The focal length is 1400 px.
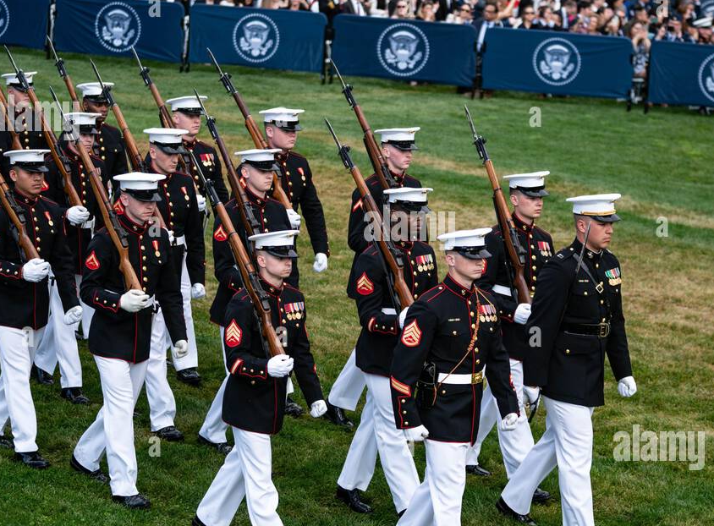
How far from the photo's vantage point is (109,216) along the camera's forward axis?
9.62 m

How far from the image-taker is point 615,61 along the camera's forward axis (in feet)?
80.3

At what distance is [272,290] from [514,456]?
2.46 m

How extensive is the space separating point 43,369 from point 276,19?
554 inches

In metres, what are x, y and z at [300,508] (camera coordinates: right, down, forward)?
(-0.39, 1.72, 9.85)

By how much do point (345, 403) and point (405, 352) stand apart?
2682mm

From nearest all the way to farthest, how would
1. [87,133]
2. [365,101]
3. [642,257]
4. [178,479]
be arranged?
[178,479] → [87,133] → [642,257] → [365,101]

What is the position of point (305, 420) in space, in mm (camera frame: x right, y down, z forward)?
(-423, 1306, 11645)

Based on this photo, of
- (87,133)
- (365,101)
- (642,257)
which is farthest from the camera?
(365,101)

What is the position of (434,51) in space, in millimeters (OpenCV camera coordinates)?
(1366, -3739, 24760)

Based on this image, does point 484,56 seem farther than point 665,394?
Yes

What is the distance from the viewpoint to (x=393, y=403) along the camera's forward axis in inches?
337

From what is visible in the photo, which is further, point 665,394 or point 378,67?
point 378,67

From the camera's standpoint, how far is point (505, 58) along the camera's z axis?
2443cm

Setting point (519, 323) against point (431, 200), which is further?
point (431, 200)

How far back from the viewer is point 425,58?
81.4ft

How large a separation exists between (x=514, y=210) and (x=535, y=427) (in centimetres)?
226

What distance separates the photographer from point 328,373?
1291 centimetres

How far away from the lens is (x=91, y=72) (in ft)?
79.3

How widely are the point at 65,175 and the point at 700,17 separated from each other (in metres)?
19.0

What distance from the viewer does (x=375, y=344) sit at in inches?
390

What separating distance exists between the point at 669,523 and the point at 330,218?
862cm

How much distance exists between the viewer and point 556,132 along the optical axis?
22.5m
